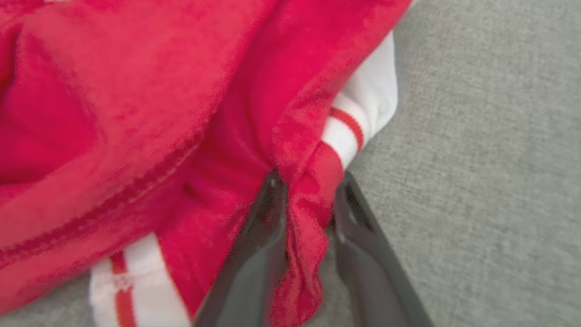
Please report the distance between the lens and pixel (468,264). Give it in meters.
0.08 meters.
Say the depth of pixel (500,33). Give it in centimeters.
13 centimeters.
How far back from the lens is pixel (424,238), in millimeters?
88 millimeters.
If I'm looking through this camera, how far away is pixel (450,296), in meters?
0.08 meters.
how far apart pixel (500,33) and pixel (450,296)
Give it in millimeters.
100 millimeters.
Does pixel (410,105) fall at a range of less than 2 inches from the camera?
No.
